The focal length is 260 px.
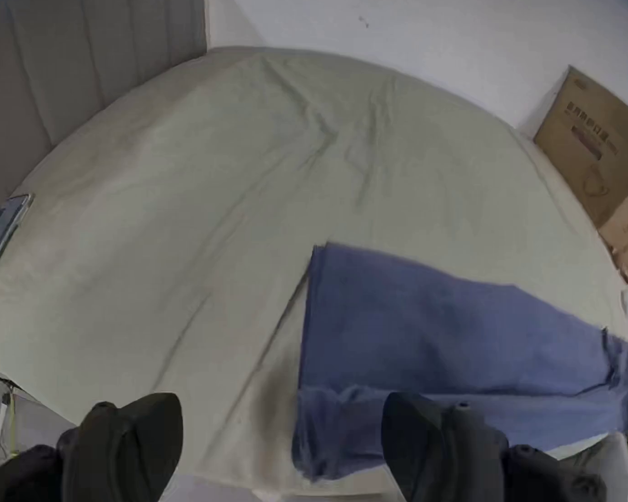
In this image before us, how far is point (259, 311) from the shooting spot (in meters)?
0.174

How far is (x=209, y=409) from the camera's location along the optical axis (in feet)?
0.417

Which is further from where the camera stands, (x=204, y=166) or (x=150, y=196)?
(x=204, y=166)

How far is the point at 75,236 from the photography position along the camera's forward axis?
0.183 m

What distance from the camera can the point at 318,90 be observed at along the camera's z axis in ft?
1.593

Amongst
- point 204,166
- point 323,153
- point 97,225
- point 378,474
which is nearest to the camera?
point 378,474

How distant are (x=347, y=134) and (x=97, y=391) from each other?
0.418 m

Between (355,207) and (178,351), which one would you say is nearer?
(178,351)

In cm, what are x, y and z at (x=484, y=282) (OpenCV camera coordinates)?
(18.1, 2.7, 23.7)

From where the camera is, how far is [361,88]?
1.807 ft

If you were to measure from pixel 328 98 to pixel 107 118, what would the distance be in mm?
431

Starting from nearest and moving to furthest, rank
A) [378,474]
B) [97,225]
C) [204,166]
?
1. [378,474]
2. [97,225]
3. [204,166]

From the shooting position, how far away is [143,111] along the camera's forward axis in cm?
36.2

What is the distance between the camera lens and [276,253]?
0.209m

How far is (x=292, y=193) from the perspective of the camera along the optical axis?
0.851ft

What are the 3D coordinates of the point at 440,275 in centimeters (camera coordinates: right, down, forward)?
(11.8, 1.9, 22.4)

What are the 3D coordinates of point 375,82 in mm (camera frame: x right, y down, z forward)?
(181, -475, 625)

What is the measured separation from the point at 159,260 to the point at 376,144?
1.080 ft

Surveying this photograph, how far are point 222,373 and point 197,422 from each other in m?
0.036

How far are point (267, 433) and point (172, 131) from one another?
1.261ft

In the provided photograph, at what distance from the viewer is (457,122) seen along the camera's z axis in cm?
57.1

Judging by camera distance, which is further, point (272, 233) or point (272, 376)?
point (272, 233)

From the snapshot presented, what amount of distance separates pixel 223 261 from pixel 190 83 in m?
0.515
